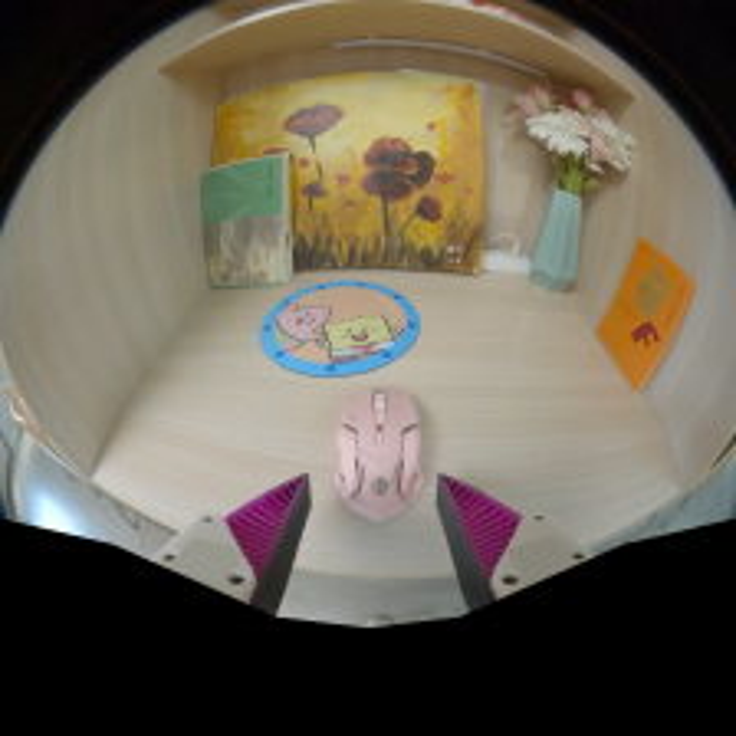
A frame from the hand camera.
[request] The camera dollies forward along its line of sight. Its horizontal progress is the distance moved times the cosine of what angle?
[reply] 44 degrees
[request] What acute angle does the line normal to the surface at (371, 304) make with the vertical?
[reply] 1 degree
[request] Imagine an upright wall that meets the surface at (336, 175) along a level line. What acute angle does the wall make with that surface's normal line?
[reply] 78 degrees
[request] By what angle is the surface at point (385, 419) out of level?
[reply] 11 degrees
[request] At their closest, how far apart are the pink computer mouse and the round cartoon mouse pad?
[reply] 6.2 centimeters
